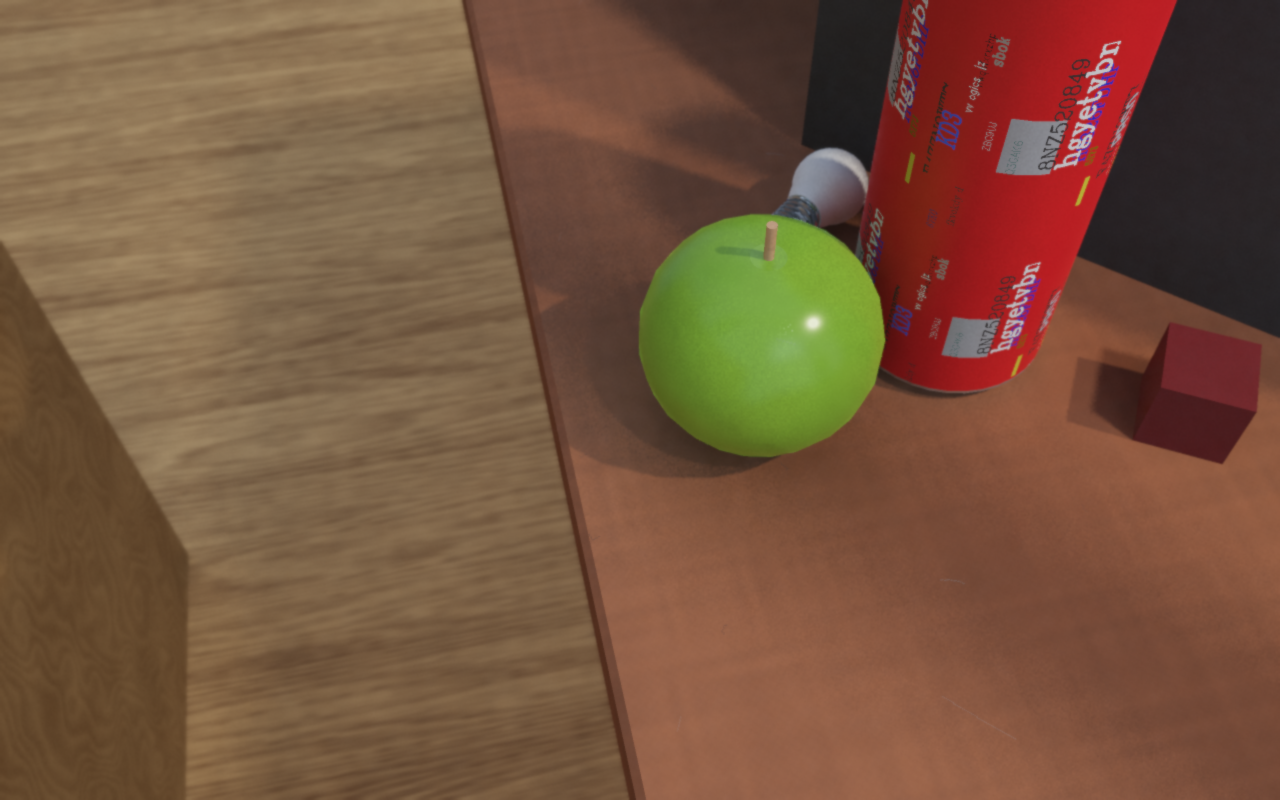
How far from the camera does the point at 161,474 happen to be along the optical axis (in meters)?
1.230

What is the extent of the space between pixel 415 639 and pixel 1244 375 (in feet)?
3.015

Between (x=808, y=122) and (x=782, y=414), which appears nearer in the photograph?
(x=782, y=414)

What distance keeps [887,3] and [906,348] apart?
96 mm

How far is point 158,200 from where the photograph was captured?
146.8cm

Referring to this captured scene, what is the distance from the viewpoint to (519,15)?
1.398 ft

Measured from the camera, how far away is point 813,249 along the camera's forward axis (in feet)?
0.928

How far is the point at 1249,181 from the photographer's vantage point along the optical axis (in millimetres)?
308

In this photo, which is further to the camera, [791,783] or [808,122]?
[808,122]

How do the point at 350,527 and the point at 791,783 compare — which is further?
the point at 350,527

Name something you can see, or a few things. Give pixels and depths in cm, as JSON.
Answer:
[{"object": "cube", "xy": [1198, 393], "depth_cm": 29.6}]

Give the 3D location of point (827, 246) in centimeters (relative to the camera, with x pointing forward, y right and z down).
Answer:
(28.6, 4.4, -3.6)

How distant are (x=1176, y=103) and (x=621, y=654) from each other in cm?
19.2

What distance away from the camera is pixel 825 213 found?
0.347 meters

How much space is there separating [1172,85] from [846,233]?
0.096 meters

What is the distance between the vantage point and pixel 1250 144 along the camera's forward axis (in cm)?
30.1

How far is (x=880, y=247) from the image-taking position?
0.299 meters

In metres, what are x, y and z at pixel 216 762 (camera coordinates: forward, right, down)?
(1.050, -0.362, 0.310)
